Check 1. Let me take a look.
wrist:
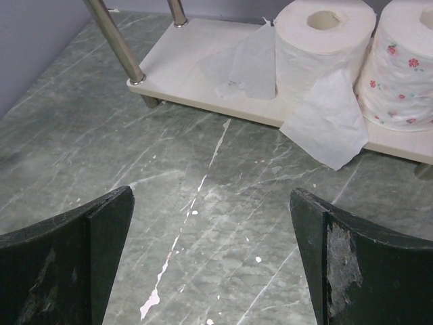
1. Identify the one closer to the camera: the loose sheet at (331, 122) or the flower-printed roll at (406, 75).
the flower-printed roll
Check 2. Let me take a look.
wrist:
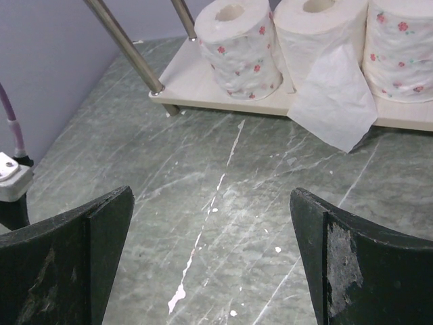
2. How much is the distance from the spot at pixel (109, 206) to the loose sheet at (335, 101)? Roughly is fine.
approx. 293 mm
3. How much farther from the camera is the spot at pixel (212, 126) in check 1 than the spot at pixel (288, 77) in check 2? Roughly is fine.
100 mm
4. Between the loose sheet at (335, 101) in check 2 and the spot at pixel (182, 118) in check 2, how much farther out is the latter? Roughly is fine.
approx. 225 mm
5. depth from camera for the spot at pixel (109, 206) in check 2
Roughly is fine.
approx. 116 mm
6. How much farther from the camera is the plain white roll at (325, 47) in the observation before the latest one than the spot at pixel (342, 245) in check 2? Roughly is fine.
195 mm
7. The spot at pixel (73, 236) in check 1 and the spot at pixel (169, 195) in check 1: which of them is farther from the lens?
the spot at pixel (169, 195) in check 1
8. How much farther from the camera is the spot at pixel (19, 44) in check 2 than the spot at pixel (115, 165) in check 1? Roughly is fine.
150 mm
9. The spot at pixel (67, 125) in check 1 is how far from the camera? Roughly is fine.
approx. 534 mm
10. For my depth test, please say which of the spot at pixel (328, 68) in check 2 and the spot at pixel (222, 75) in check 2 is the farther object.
the spot at pixel (222, 75) in check 2
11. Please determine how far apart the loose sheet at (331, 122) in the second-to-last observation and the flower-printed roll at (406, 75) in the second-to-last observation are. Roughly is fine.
approx. 88 mm
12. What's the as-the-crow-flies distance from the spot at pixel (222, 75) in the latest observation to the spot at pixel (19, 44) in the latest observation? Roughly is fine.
approx. 544 mm
